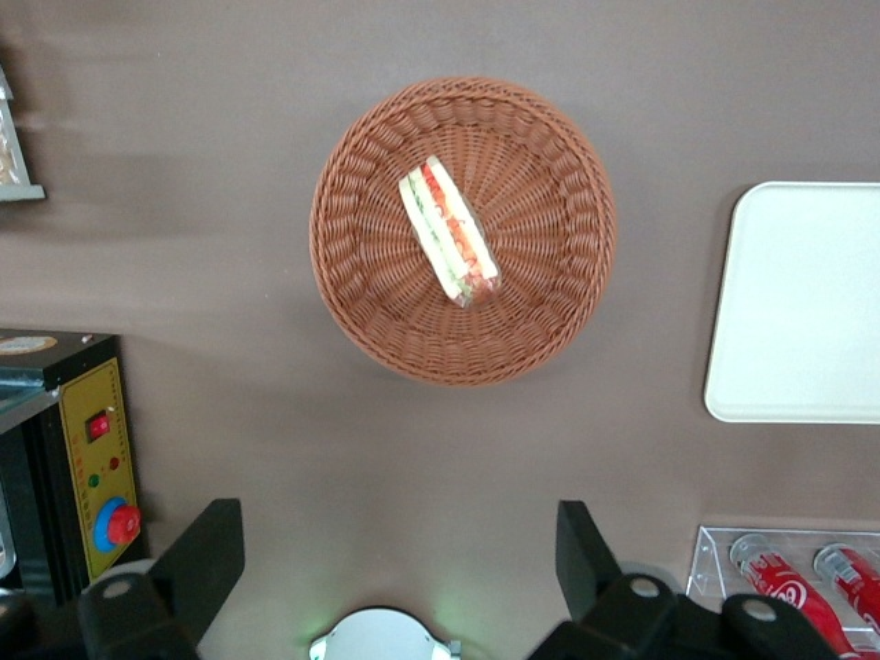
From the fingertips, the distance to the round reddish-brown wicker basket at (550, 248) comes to 0.429 metres.
